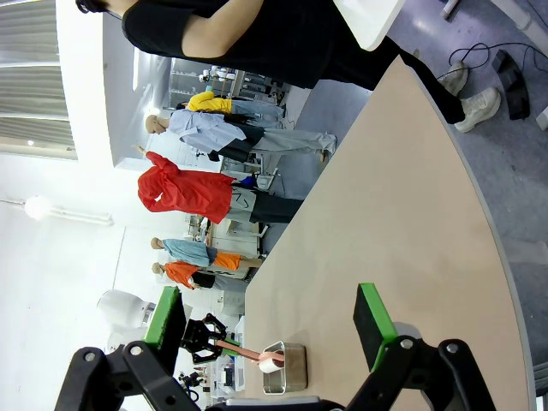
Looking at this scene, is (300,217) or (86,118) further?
(86,118)

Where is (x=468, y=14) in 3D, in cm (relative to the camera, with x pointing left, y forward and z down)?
(-101.8, 115.8, -102.8)

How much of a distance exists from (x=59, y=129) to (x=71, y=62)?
1653mm

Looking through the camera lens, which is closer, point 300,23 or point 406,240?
point 406,240

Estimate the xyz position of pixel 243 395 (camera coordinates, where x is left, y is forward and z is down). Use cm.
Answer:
(22.2, 192.8, 131.0)

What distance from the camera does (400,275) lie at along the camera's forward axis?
406mm

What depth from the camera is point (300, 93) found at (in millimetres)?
4046

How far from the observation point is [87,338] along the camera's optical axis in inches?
162.57

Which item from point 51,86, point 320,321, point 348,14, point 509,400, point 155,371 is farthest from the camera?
point 51,86

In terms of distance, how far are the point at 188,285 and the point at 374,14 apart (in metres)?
4.550

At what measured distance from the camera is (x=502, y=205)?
1022 mm

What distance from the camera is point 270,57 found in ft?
2.636

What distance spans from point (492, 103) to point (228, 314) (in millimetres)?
5286

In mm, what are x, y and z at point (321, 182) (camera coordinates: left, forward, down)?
(-110, 726, -66)

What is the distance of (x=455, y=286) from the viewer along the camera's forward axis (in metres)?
0.305

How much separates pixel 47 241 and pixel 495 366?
615.6 cm

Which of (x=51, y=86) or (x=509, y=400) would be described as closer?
(x=509, y=400)

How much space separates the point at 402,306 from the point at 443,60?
61.87 inches

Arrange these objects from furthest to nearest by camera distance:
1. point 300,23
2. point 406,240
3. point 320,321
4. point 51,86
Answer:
point 51,86, point 300,23, point 320,321, point 406,240

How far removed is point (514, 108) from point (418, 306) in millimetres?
1110

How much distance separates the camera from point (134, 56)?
3.685 metres

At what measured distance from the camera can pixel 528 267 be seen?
857 millimetres

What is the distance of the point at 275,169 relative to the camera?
426.2 centimetres
